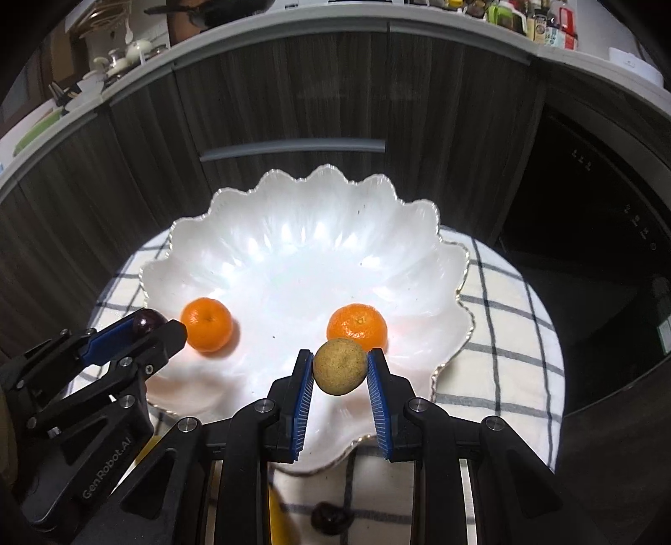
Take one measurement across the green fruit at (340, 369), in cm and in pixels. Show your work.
True size ≈ 2.6 cm
Edge pixels: (340, 338), (340, 395)
Size in pixels = 395 − 338 = 57 px
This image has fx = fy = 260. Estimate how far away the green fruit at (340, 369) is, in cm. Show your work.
Depth = focal length × true size / size in pixels = 260 × 2.6 / 57 = 11.9 cm
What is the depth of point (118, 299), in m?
0.260
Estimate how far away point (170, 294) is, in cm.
21.3
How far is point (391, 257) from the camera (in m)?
0.248
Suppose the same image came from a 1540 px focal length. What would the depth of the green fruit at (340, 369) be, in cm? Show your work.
Depth = focal length × true size / size in pixels = 1540 × 2.6 / 57 = 70.2 cm
